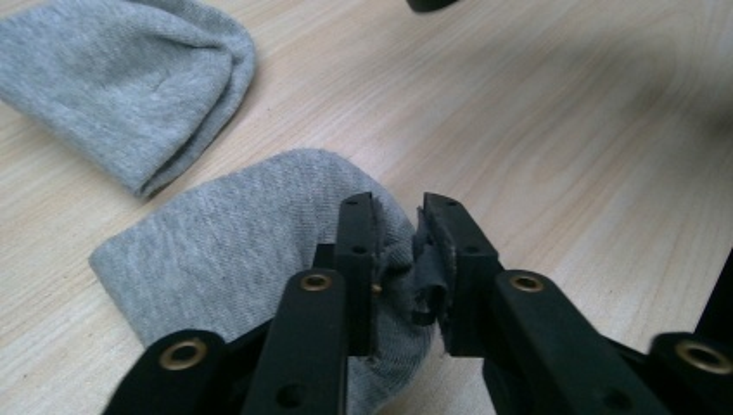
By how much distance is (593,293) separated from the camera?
121 mm

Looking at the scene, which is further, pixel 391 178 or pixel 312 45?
pixel 312 45

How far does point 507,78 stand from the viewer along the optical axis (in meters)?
0.17

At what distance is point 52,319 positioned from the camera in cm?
11.1

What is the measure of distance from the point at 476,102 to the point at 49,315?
0.17m

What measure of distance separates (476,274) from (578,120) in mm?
122

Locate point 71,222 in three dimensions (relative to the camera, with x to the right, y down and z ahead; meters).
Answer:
(-0.101, 0.005, 0.127)

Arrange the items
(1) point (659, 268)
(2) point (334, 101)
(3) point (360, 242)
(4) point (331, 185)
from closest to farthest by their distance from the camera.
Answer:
(3) point (360, 242) < (4) point (331, 185) < (1) point (659, 268) < (2) point (334, 101)

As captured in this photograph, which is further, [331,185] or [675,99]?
[675,99]

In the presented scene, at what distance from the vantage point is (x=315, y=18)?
0.19 meters

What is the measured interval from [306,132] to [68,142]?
3.17 inches

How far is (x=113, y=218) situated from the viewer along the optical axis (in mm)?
128

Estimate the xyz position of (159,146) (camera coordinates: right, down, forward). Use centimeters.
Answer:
(-7.1, -2.1, 12.8)

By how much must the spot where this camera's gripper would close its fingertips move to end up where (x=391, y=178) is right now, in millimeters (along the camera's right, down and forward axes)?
(0, -18, 27)

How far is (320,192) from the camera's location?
10.4cm

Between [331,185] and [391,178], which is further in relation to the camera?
[391,178]

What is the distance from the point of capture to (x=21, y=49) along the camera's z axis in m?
0.13

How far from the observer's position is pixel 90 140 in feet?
0.40

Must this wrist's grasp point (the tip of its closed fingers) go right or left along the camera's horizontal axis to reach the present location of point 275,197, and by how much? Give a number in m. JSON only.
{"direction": "left", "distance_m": 0.036}

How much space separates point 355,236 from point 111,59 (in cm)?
12.4

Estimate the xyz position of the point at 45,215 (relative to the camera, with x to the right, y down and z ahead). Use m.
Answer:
(-0.110, 0.003, 0.128)

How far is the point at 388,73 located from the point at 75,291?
0.14m

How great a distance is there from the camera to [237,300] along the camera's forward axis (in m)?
0.09

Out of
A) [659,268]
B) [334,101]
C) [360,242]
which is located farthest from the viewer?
[334,101]

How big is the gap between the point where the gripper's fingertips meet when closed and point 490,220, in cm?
4.0

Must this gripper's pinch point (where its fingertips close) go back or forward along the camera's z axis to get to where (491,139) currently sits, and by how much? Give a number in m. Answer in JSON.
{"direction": "forward", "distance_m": 0.039}

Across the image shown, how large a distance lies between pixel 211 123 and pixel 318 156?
0.196 ft
